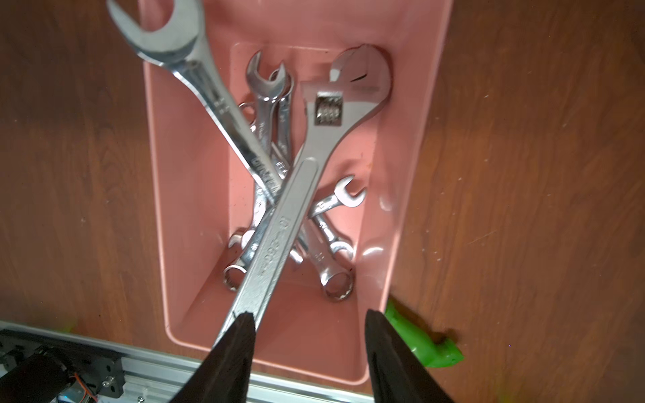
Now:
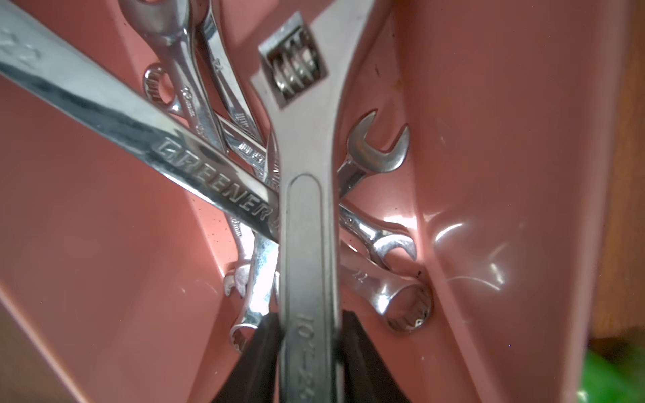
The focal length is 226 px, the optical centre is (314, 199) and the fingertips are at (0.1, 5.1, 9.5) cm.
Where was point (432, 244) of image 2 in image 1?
[361, 255]
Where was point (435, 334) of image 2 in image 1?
[349, 306]
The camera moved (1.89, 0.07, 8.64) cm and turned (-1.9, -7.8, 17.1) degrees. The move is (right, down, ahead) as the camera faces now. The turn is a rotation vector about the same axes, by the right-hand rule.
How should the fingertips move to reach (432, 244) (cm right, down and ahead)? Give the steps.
Same point in image 1: (361, 255)
Lens distortion: small, but non-square pixels can throw off triangulation
Depth ~ 12.2 cm
Right of the camera = (x - centre x) * depth / focal length = (432 - 314) * 12.2 / 226 = 6.4 cm
Down from the camera = (y - centre y) * depth / focal length = (244 - 199) * 12.2 / 226 = 2.4 cm
Offset = (right, down, depth) - fingertips = (6.4, 2.4, 12.2) - (0.1, 5.1, 9.5) = (6.3, -2.7, 2.7) cm
Would the fingertips close on that exact spot? no
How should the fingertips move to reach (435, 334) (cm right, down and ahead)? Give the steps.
Same point in image 1: (349, 306)
Lens distortion: small
Corrected for the turn = (349, 306) rotated by (1.9, 7.8, -17.1) degrees = (410, 281)
Shift in y = 281 - 334 = -53 px
Pixels from centre = 281 - 199 = 82 px
Depth = (focal length * move down - pixels from centre * move ahead) / shift = (226 * 0.07 - 82 * 8.64) / (-53) = (15.82 - 708.48) / (-53) = -692.66 / (-53) = 13.1 cm
Right of the camera ~ 7.0 cm
Down from the camera ~ 7.3 cm
Offset = (right, down, depth) - fingertips = (7.0, 7.3, 13.1) - (0.1, 5.1, 9.5) = (6.9, 2.2, 3.6) cm
Would the fingertips close on that exact spot? no
